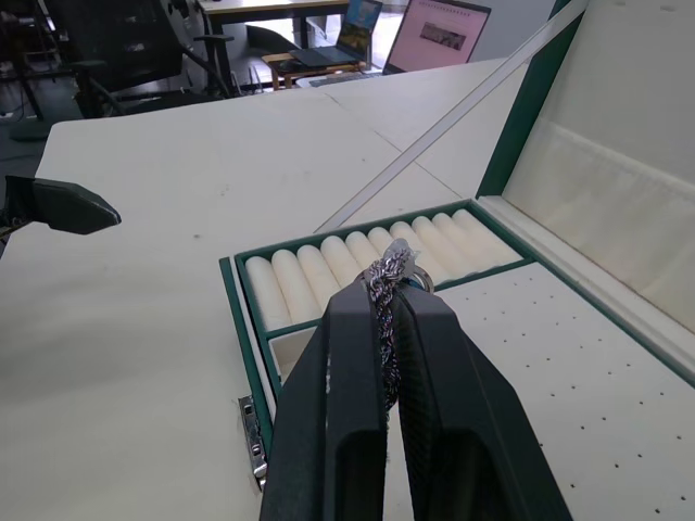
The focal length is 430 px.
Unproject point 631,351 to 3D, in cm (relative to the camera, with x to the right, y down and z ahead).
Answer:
(12.1, 3.8, 17.7)

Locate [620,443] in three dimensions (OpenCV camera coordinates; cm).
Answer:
(9.5, 6.3, 14.5)

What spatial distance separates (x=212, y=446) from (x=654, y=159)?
0.261 m

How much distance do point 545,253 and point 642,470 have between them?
0.125 m

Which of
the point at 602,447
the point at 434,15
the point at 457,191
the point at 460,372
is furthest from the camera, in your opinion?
the point at 434,15

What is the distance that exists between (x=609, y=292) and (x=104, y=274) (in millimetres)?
335

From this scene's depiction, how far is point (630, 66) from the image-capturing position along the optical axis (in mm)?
212

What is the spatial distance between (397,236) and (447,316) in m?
0.179

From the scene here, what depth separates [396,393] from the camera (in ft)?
0.282

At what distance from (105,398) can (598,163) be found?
302 millimetres

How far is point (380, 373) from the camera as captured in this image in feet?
0.214

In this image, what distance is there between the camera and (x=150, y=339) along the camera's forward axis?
0.269 meters

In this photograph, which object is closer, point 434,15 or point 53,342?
point 53,342

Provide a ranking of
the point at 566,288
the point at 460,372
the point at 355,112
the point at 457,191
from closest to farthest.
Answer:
the point at 460,372
the point at 566,288
the point at 457,191
the point at 355,112

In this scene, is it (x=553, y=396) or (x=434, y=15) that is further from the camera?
(x=434, y=15)

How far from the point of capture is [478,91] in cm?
23.3

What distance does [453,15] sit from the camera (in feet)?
3.385

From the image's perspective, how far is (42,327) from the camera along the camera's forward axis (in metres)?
0.281

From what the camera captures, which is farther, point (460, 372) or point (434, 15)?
point (434, 15)

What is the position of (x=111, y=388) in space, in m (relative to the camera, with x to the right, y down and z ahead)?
(-0.134, 0.072, 0.241)

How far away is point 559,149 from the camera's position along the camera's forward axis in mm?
250

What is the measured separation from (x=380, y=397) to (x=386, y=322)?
32 millimetres

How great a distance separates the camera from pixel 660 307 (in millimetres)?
203
